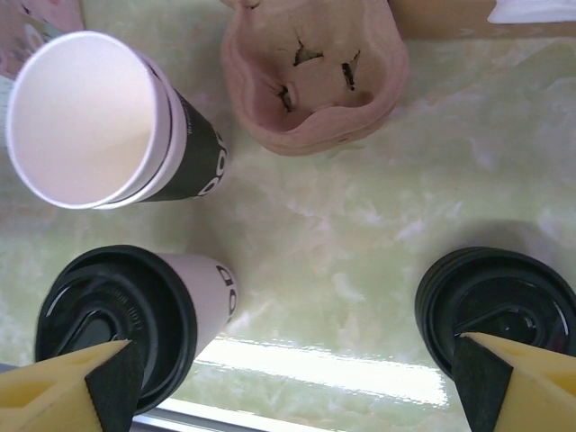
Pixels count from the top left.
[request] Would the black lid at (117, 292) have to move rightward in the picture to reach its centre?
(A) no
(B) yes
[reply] B
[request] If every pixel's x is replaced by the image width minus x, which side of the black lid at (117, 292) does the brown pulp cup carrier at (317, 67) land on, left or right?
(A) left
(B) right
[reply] A
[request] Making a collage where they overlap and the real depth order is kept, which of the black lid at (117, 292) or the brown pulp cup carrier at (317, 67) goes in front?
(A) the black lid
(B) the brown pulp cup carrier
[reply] A
